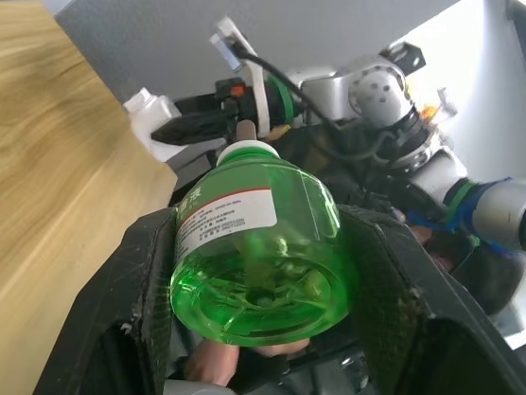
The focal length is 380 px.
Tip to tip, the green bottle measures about 5.8 cm.
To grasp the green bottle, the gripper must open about 3.4 cm.
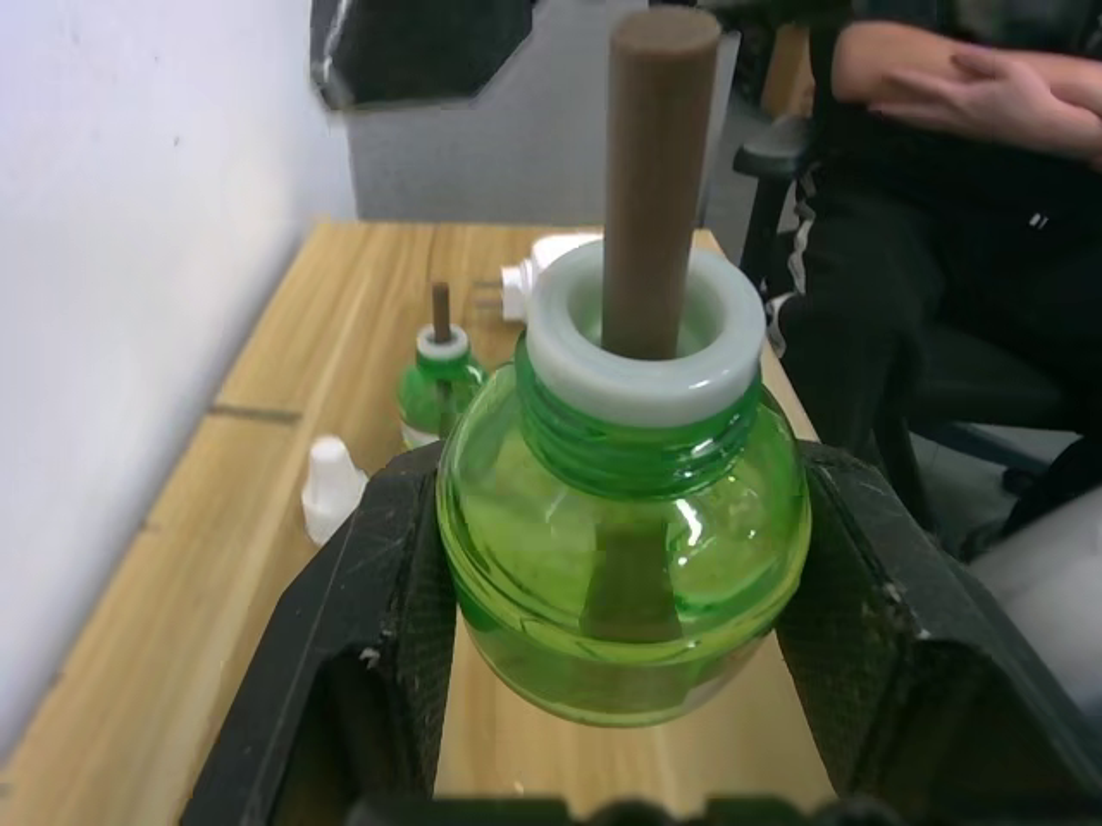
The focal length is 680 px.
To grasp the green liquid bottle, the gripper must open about 4.0 cm.
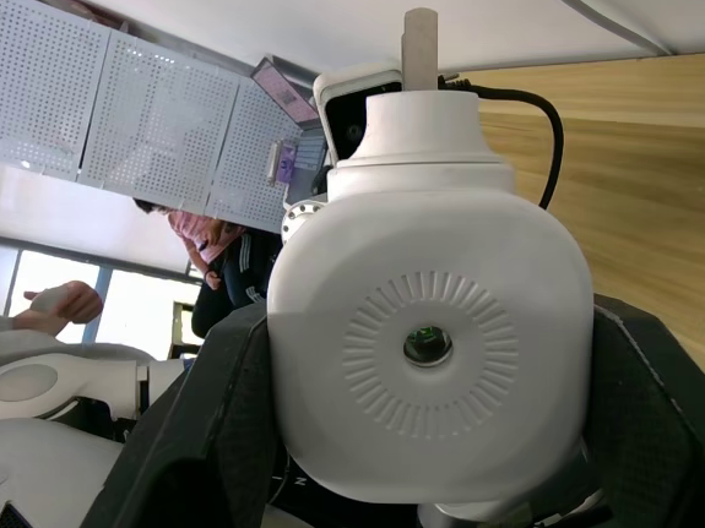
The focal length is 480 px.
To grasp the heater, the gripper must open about 5.1 cm.
